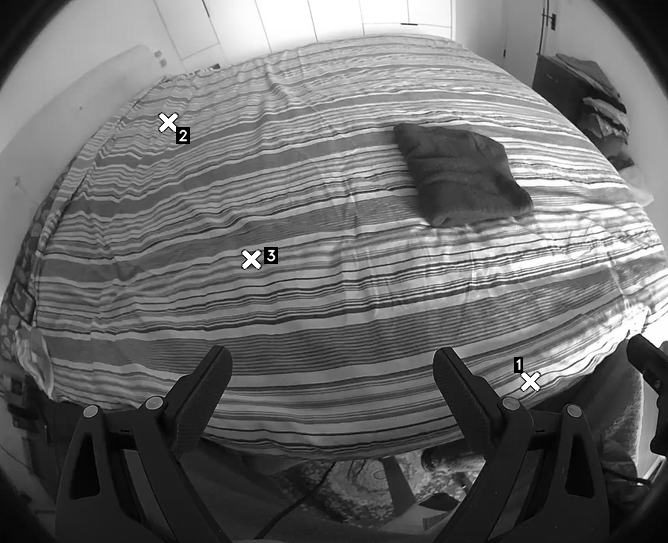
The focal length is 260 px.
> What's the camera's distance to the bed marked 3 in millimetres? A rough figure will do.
383 mm
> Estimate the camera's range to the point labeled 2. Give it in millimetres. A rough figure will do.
730 mm
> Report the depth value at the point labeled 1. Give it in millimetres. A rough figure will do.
215 mm
